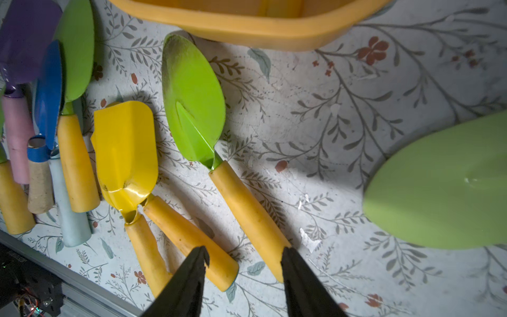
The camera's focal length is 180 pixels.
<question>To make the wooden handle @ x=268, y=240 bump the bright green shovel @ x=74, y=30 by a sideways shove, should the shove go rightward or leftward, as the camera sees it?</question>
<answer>Leftward</answer>
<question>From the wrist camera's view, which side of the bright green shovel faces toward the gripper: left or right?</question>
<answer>Right</answer>
